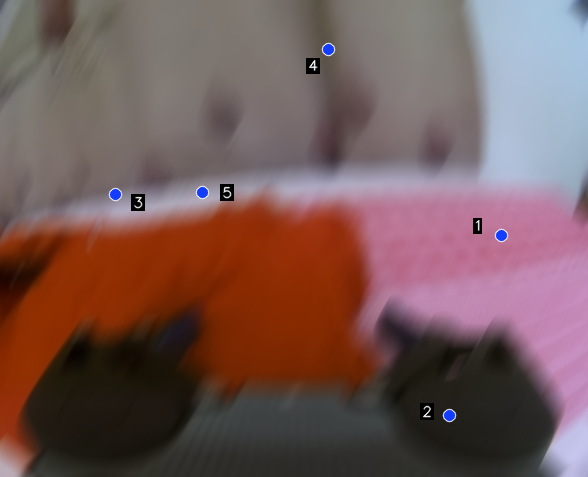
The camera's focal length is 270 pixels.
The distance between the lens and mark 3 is 40 centimetres.
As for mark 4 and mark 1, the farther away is mark 4.
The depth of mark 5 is 38 centimetres.
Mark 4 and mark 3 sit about 41 centimetres from each other.
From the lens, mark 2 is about 4 centimetres away.
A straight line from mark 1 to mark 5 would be 38 centimetres long.
